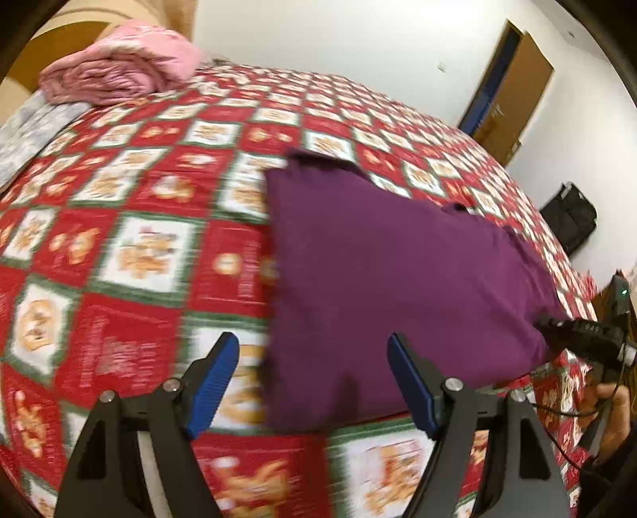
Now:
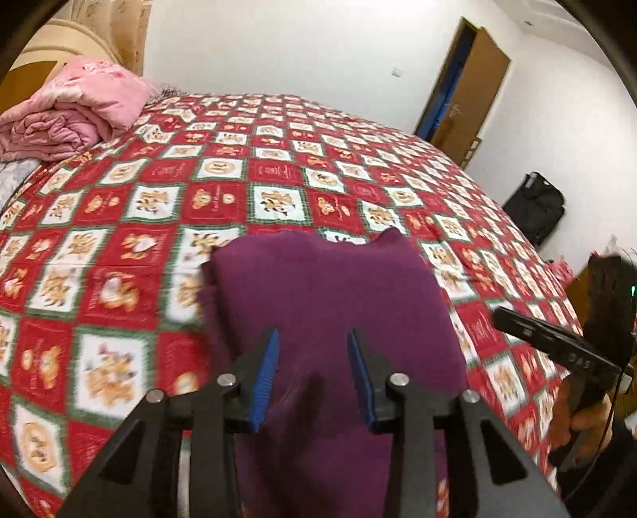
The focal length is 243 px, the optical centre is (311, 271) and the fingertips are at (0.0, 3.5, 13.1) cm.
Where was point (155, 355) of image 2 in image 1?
[202, 237]
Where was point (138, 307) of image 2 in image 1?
[191, 199]
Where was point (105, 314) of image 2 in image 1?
[155, 202]
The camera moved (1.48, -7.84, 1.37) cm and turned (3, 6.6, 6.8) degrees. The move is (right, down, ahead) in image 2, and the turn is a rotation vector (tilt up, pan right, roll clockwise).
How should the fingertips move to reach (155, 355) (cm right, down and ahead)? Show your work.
In image 1: (202, 237)
Lens distortion: too large to triangulate
Depth ≈ 16.7 cm
Right of the camera ≈ -13.2 cm
Down from the camera ≈ 7.1 cm
From the fingertips = (right, down, depth) - fingertips = (-13.2, 7.1, 16.7) - (0.0, 3.5, 13.1) = (-13.2, 3.6, 3.6) cm
Between the fingers? no
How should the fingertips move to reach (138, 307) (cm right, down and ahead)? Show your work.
In image 1: (191, 199)
Lens distortion: too large to triangulate
Depth ≈ 18.8 cm
Right of the camera ≈ -16.5 cm
Down from the camera ≈ 3.4 cm
From the fingertips = (right, down, depth) - fingertips = (-16.5, 3.4, 18.8) - (0.0, 3.5, 13.1) = (-16.5, -0.1, 5.7) cm
Between the fingers? no
